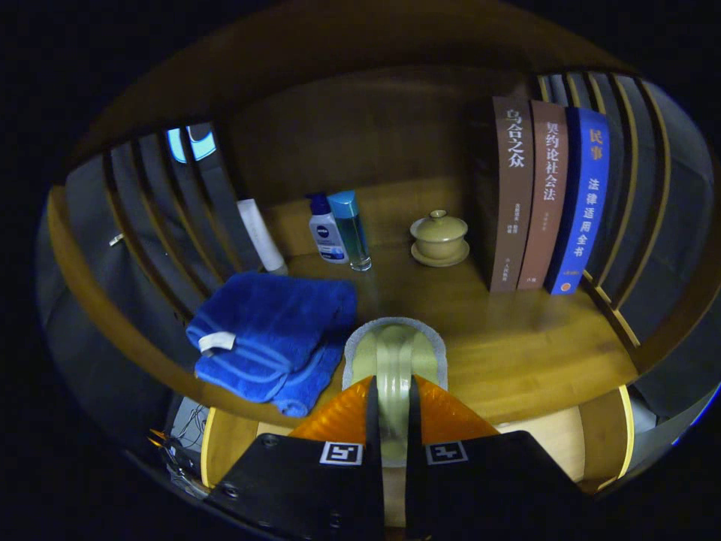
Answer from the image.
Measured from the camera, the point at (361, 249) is 36.1 cm away.
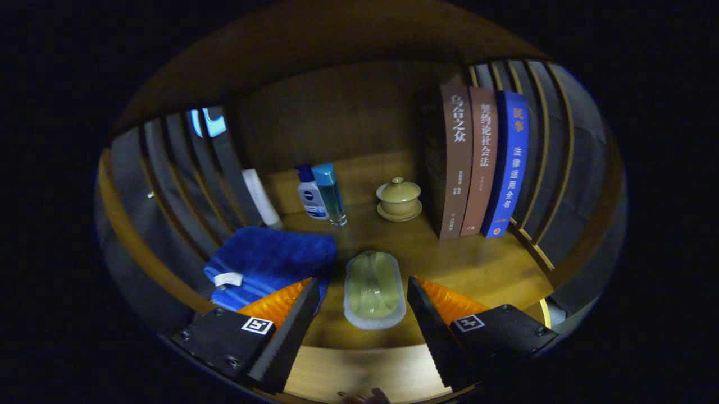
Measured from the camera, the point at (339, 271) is 26.3 cm away.
